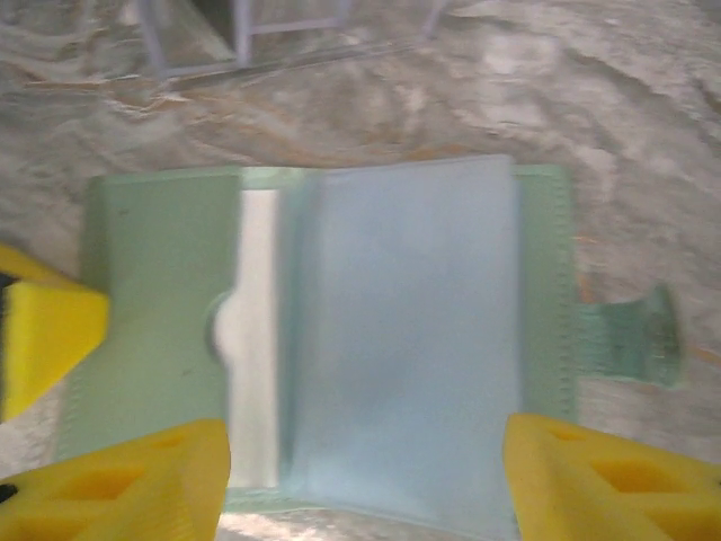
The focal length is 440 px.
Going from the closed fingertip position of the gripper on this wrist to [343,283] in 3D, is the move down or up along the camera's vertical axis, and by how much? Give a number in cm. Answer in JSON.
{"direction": "up", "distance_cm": 3.1}

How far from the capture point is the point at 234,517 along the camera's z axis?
0.436 ft

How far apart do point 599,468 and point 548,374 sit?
0.062 m

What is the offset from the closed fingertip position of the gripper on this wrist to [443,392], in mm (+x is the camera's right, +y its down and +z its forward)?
(23, 1, 38)

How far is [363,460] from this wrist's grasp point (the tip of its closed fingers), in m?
0.041

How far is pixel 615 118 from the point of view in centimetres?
13.7

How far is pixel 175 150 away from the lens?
15.2cm

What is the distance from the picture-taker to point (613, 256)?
13.2cm

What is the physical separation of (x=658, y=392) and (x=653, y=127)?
81 mm

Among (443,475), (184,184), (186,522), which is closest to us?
(186,522)

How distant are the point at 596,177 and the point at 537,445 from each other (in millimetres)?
94

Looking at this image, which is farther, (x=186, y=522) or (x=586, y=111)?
(x=586, y=111)

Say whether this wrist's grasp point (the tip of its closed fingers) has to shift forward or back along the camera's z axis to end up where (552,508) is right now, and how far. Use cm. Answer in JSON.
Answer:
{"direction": "back", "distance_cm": 2.1}

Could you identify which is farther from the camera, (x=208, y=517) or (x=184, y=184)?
(x=184, y=184)

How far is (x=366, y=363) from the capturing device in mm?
135

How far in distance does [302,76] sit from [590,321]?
0.402ft

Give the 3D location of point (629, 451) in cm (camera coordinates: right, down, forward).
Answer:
(4.4, 3.0, 7.2)

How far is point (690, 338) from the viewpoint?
127mm

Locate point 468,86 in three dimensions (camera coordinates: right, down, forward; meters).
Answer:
(0.035, -0.061, 0.144)

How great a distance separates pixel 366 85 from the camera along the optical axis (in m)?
0.148

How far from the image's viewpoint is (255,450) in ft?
0.434

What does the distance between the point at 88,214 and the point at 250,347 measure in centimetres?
7.6

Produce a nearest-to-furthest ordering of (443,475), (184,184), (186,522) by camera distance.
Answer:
(186,522), (443,475), (184,184)

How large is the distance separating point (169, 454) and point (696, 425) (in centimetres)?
13.8

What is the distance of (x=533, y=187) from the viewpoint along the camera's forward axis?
0.138 m

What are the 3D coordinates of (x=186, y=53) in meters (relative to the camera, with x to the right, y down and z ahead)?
(-0.063, -0.078, 0.156)
